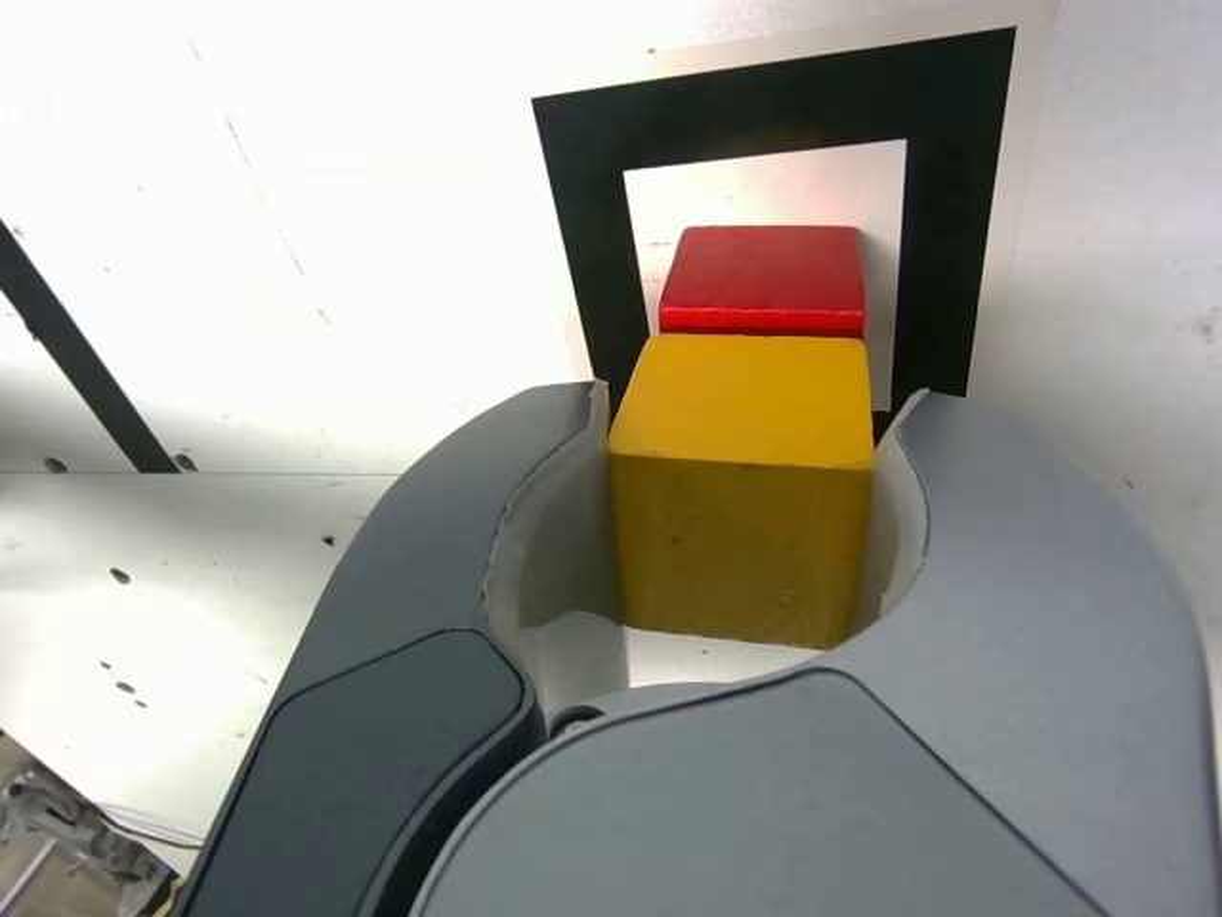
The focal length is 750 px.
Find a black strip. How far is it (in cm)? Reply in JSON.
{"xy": [121, 409], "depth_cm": 26.2}
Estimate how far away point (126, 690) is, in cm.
41.6
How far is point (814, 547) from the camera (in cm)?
11.1
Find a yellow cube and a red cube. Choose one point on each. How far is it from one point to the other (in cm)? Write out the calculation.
Yellow cube: pixel (739, 447), depth ≈ 11.0 cm
Red cube: pixel (778, 281), depth ≈ 15.1 cm
Offset across the image ≈ 3.8 cm
Depth offset = 15.1 - 11.0 = 4.1 cm
Distance = √(offset across the image² + depth offset²) = √(3.8² + 4.1²) = 5.6 cm
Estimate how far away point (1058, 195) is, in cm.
15.6
